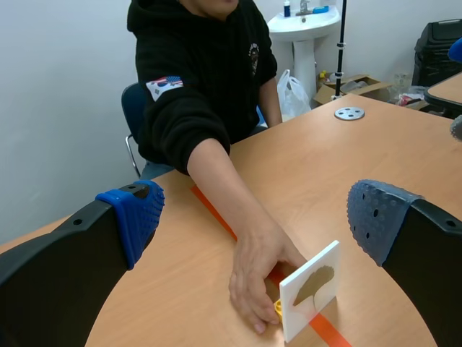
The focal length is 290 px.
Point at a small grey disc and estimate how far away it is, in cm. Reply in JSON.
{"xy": [347, 113], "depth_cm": 76.9}
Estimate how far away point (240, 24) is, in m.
0.682
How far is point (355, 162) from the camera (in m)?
0.587
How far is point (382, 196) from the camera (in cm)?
9.7
